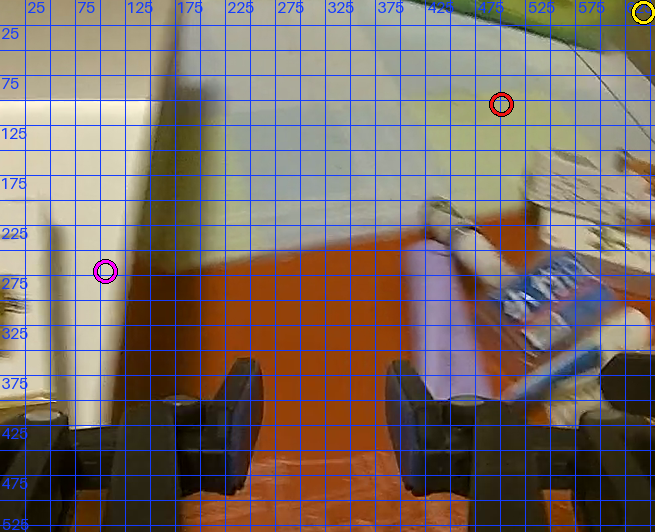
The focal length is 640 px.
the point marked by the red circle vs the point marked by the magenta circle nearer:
the point marked by the magenta circle
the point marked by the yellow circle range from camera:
0.842 m
